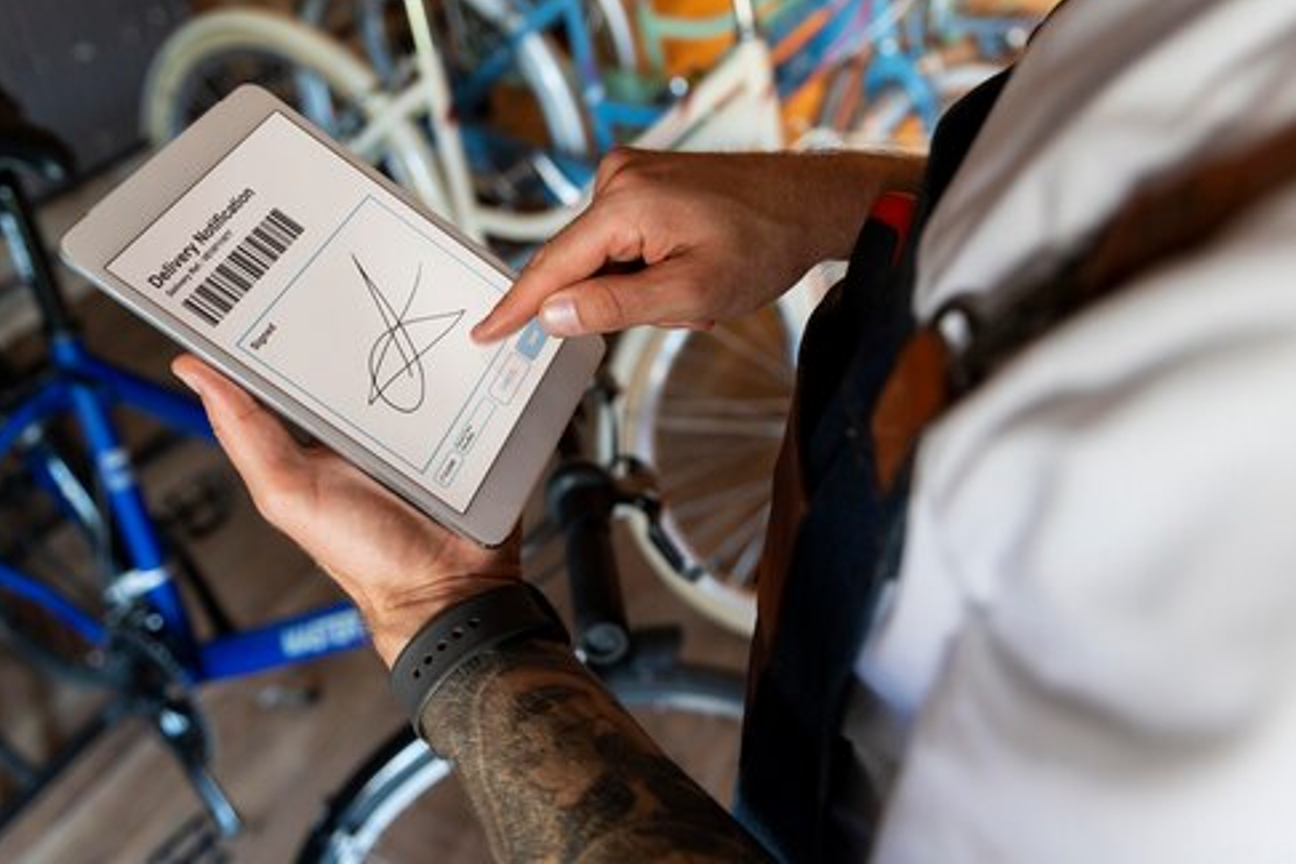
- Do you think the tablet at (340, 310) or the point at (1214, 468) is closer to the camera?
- The point at (1214, 468) is nearer the lens.
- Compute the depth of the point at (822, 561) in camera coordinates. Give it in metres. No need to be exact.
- Close to 0.33 metres.
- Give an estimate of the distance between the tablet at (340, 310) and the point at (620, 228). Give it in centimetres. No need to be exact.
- Best guess: 11 centimetres.
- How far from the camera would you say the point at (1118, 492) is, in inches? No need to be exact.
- I'd say 10 inches.
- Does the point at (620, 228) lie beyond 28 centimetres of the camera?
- yes
